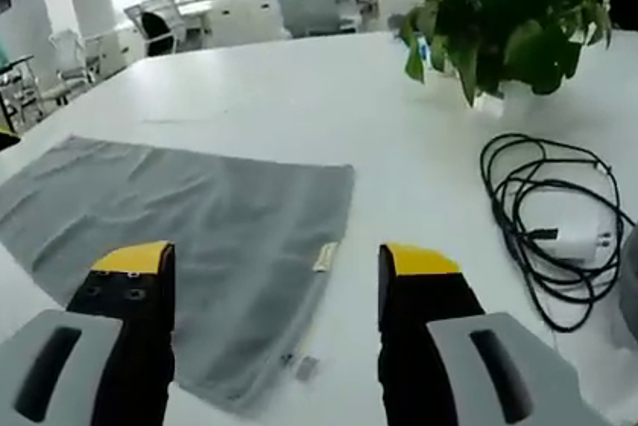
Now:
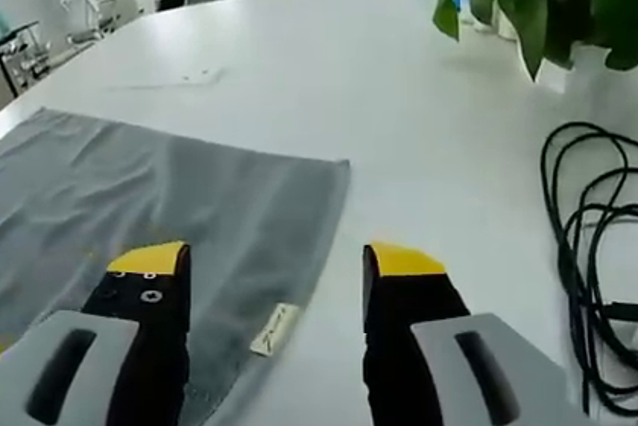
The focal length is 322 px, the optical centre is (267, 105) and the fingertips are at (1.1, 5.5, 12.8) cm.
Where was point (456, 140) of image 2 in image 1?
[421, 149]
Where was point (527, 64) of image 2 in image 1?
[467, 98]
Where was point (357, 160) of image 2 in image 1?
[358, 165]
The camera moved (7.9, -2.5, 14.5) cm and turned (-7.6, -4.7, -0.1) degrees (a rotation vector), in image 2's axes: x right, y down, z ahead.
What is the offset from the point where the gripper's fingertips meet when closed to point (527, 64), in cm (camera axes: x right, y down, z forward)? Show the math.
In image 1: (467, 98)
Lens distortion: too large to triangulate
Depth ≈ 21.8 cm
Right of the camera ≈ 23.5 cm
Down from the camera ≈ -3.7 cm
From the fingertips = (right, down, depth) - fingertips = (23.5, -3.7, 21.8) - (1.1, 5.5, 12.8) = (22.4, -9.2, 9.0) cm
Would closing now pinch that exact spot? no
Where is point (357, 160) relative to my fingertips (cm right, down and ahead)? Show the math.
In image 1: (358, 165)
Lens distortion: small
Corrected for the turn = (358, 165) rotated by (7.6, 4.7, 0.1) degrees = (386, 123)
Disparity in y = 123 - 160 = -37 px
Pixels from centre = 123 - 105 = 18 px
Depth = (focal length × move down - pixels from centre × move ahead) / disparity = (322 × (-2.5) - 18 × 14.5) / (-37) = (-805 - 261) / (-37) = -1066 / (-37) = 28.8 cm
Right of the camera ≈ 8.4 cm
Down from the camera ≈ 5.2 cm
From the fingertips = (right, down, depth) - fingertips = (8.4, 5.2, 28.8) - (1.1, 5.5, 12.8) = (7.3, -0.3, 16.0) cm
Would closing now pinch that exact spot? no
